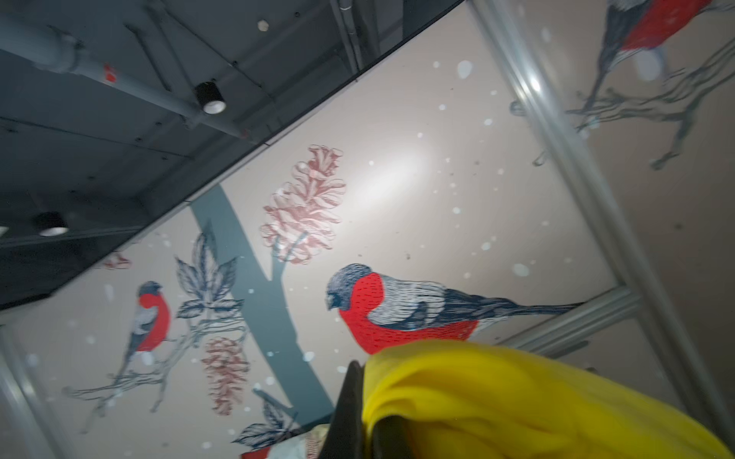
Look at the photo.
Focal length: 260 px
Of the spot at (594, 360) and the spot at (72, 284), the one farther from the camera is the spot at (72, 284).
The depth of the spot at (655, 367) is 43.8 centimeters.
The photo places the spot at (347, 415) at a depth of 6.8 centimeters.
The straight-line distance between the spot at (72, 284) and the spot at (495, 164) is 94.1 centimeters.
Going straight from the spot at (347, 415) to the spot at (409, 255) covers 43.8 centimeters.
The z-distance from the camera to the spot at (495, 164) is 45.8 centimeters.
